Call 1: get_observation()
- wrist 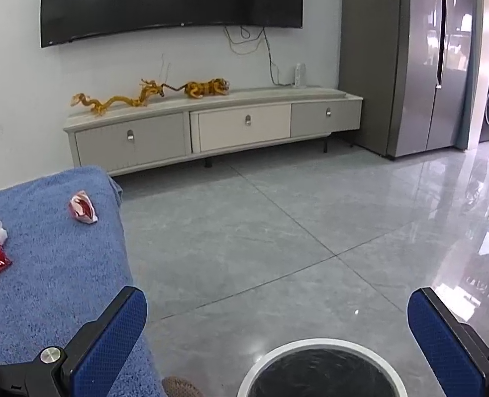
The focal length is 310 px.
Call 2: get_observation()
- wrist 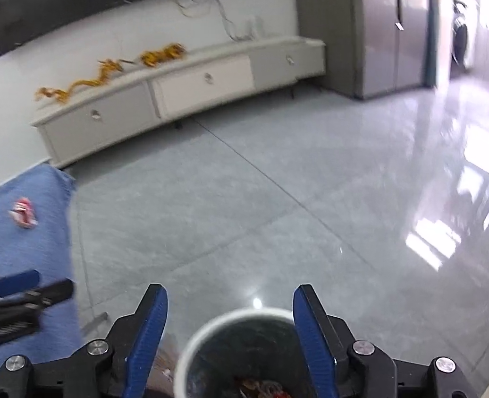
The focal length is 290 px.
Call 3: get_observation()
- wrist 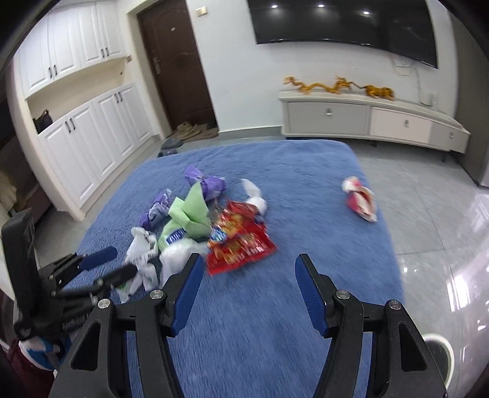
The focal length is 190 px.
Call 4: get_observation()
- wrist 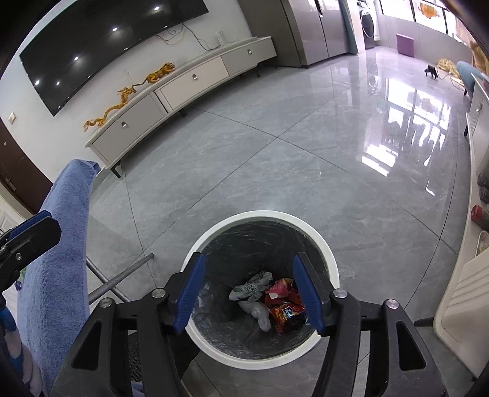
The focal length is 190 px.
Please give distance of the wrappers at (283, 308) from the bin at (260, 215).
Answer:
0.20 meters
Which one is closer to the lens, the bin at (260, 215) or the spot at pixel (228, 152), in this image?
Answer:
the bin at (260, 215)
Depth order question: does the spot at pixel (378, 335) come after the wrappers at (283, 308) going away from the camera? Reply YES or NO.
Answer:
NO
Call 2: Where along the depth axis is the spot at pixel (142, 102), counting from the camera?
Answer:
1.39 meters
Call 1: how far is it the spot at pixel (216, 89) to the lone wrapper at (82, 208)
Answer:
1.40 meters
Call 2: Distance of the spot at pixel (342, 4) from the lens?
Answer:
1.44 meters
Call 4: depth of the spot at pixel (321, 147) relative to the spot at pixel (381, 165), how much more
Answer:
0.13 meters
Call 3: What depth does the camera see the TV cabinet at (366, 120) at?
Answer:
1.01 meters
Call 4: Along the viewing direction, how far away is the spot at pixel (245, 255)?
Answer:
0.39 meters
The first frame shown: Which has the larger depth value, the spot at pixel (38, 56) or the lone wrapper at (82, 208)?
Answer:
the spot at pixel (38, 56)
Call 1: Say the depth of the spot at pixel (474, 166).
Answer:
1.84 meters
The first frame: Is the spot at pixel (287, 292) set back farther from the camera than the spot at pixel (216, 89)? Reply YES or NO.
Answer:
NO
